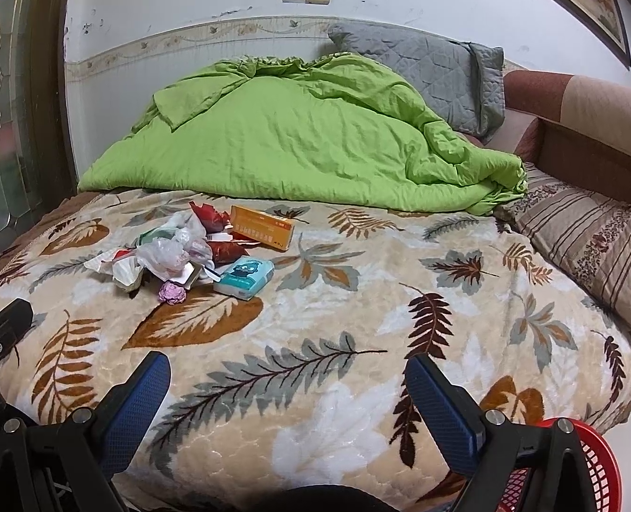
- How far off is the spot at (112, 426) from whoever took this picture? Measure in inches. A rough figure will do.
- ~2 in.
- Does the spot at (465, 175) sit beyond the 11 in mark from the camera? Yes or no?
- Yes.
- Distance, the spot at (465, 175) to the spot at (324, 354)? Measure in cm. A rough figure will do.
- ~63 cm.
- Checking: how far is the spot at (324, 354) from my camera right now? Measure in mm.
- ~275 mm.
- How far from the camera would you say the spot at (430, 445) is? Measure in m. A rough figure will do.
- ~0.20 m.
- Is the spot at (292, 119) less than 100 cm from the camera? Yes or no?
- Yes.
